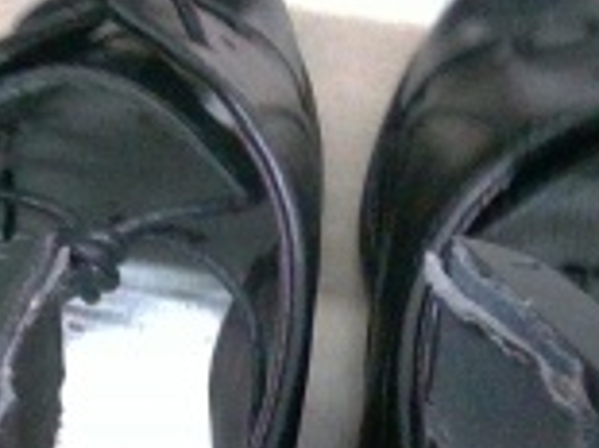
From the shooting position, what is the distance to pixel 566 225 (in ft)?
0.548

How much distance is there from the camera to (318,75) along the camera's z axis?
0.985 ft

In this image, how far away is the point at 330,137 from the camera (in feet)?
0.922

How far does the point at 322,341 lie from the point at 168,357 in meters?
0.042

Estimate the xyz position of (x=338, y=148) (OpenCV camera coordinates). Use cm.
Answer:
(1.1, -2.4, 27.8)

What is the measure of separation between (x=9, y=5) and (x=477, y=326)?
27.3cm

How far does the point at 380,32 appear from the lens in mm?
318

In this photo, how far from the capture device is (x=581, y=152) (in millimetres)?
157

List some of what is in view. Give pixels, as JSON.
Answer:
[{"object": "thin lace", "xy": [94, 268]}]

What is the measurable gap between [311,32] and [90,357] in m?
0.155

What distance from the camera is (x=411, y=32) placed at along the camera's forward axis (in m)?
0.319

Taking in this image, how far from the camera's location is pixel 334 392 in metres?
0.221

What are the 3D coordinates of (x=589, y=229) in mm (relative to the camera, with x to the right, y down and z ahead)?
(54, 1, 169)

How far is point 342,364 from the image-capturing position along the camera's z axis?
0.742 ft
